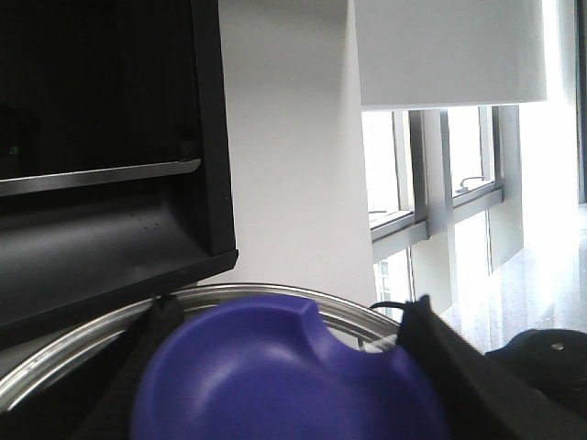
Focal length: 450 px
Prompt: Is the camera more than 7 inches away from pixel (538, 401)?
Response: nope

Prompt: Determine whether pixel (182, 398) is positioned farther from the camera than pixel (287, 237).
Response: nope

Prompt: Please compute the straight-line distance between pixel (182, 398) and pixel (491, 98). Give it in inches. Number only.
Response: 69.0

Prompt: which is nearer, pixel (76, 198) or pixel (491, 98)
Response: pixel (76, 198)

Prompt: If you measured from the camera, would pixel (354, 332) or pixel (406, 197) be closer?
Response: pixel (354, 332)

